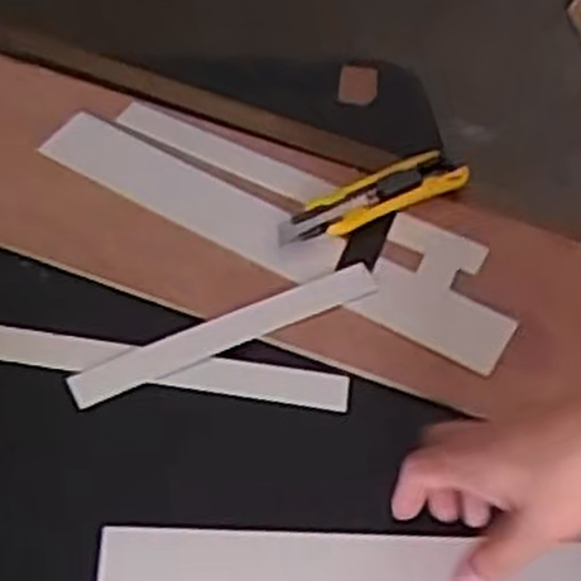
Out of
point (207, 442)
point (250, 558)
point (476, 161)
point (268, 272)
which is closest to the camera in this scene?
point (250, 558)

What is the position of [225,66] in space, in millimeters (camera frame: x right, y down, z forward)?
(-55, -188, 836)

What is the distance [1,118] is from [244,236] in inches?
8.37

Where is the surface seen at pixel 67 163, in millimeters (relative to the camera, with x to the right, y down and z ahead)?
(-163, -93, 722)

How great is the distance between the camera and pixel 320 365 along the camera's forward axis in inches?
24.97

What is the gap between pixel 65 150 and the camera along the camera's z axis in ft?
2.39

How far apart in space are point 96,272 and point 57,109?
0.17 metres

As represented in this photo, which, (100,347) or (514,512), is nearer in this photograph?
(514,512)

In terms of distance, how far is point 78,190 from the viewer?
70.5 centimetres

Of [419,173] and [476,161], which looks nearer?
[419,173]

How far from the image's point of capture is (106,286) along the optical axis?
0.66 m

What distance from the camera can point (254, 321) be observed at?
25.52 inches

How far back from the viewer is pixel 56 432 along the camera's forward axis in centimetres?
59.5

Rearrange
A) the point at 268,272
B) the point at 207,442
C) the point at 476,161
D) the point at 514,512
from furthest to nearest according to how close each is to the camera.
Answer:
the point at 476,161 > the point at 268,272 > the point at 207,442 > the point at 514,512

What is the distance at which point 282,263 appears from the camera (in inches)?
26.59

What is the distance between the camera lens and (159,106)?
2.536 ft

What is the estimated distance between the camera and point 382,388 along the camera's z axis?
0.63 metres

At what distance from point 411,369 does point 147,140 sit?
0.27 meters

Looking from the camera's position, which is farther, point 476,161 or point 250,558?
point 476,161

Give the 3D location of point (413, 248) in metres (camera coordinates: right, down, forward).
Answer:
(0.087, -0.030, 0.706)

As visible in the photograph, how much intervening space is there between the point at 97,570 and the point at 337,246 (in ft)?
0.91

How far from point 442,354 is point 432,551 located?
0.451 ft

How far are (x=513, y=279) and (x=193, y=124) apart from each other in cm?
26.6
